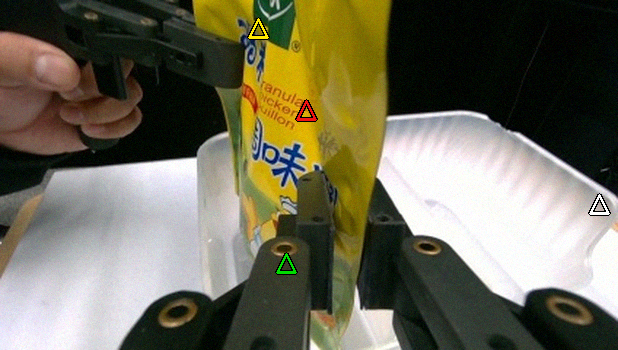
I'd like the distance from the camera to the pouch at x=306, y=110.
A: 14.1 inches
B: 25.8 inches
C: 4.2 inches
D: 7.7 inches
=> C
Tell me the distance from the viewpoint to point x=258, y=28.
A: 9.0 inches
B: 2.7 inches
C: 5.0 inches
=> C
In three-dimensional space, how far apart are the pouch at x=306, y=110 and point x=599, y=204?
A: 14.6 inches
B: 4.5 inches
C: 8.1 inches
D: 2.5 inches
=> C
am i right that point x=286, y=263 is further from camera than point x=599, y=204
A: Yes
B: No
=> B
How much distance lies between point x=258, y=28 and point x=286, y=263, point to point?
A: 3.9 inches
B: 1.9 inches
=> A
